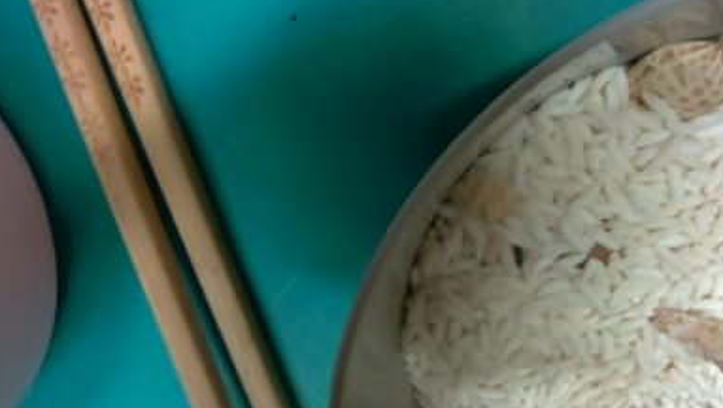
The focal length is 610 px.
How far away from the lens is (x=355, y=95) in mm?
116

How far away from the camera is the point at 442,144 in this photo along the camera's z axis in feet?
0.384

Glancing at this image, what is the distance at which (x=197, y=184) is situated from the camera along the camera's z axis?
0.120 meters

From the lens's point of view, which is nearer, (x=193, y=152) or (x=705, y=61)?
(x=705, y=61)

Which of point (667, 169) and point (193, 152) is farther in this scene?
point (193, 152)

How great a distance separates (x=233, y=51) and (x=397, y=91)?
0.032 meters

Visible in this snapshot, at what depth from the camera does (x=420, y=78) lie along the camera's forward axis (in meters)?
0.115

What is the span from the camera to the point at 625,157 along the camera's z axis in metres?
0.094

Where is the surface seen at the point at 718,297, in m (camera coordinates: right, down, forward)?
(0.061, 0.016, 0.101)

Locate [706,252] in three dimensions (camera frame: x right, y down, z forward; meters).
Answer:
(0.057, 0.008, 0.098)

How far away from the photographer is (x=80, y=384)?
0.136 m

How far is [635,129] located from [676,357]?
4.2 centimetres

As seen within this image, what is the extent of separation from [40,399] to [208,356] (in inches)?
1.69

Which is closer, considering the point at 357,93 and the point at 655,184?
the point at 655,184

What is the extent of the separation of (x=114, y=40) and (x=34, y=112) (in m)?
0.024

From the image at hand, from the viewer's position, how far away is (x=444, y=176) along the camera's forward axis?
0.097 m

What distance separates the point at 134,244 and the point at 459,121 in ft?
0.221

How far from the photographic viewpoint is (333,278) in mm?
125

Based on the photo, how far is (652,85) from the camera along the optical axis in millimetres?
90

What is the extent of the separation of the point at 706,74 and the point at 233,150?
8.2cm

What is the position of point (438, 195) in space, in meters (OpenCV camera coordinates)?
(0.012, -0.001, 0.098)
